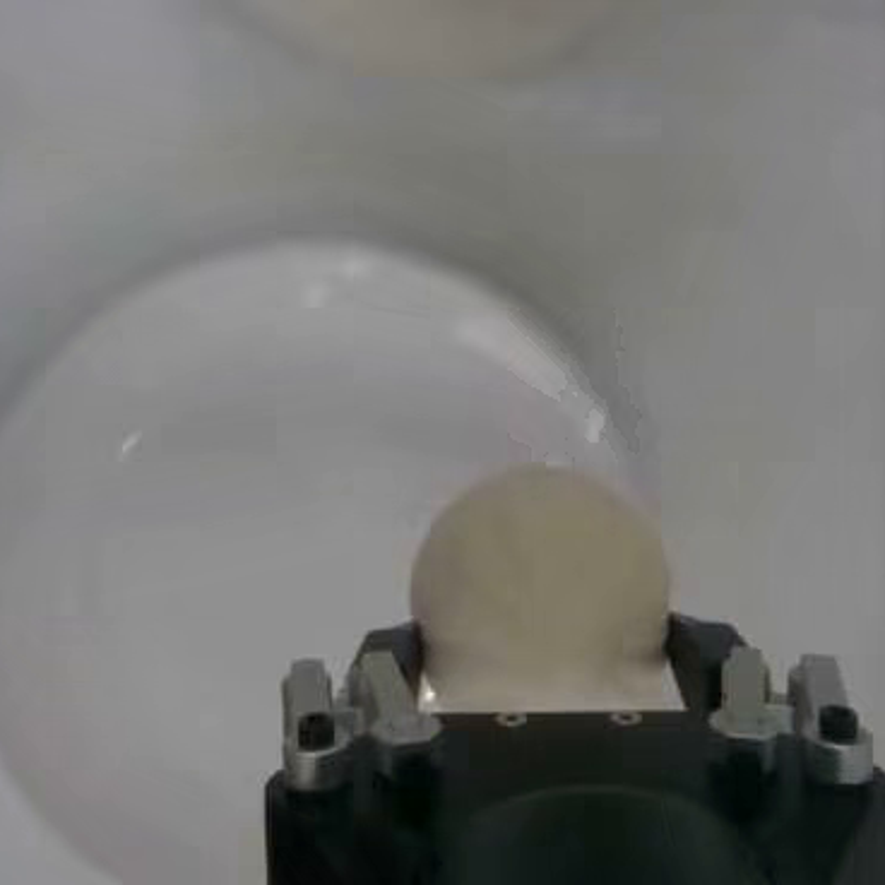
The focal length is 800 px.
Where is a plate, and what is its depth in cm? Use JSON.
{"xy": [169, 554], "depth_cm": 36.5}
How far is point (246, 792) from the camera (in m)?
0.377
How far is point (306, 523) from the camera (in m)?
0.385
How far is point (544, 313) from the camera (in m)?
0.424
